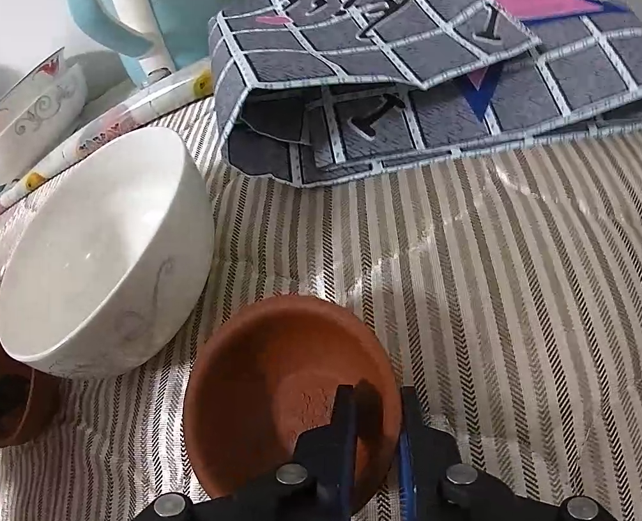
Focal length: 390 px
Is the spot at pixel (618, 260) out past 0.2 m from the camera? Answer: No
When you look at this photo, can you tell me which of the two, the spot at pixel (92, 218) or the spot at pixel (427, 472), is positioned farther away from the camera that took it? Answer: spot at pixel (92, 218)
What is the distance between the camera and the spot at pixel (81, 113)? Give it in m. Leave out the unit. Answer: 0.446
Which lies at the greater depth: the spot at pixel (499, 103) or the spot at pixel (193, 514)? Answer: spot at pixel (499, 103)
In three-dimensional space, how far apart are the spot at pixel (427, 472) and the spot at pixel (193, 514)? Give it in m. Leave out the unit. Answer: 0.051
